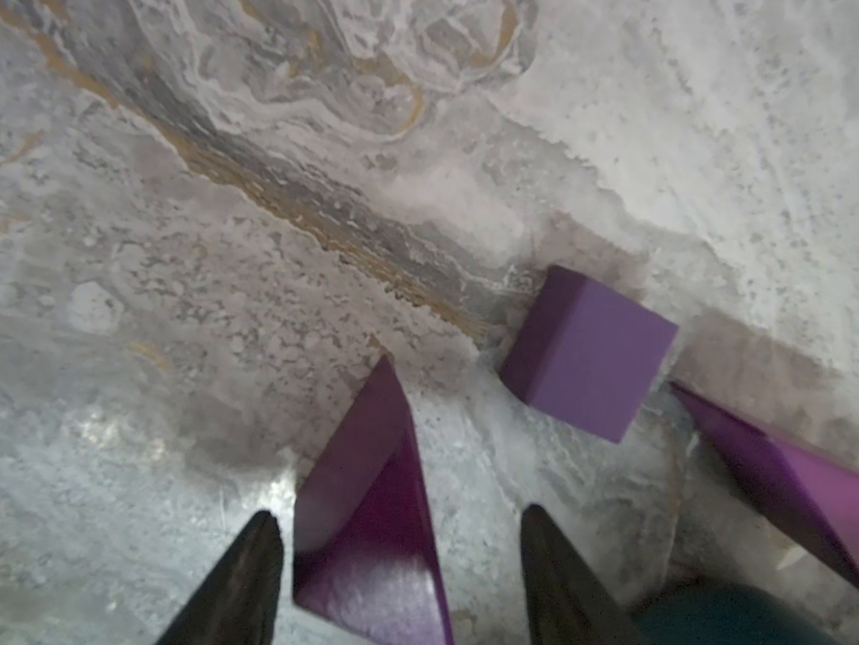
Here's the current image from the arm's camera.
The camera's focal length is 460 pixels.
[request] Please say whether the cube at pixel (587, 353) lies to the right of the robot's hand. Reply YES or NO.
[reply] YES
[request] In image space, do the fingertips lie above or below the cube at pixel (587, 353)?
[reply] below
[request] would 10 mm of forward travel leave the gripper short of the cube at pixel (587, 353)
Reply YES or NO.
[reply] YES
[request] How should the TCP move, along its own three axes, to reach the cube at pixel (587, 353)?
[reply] right: 41 mm, then up: 26 mm, then forward: 20 mm
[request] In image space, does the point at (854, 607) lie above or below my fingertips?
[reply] below
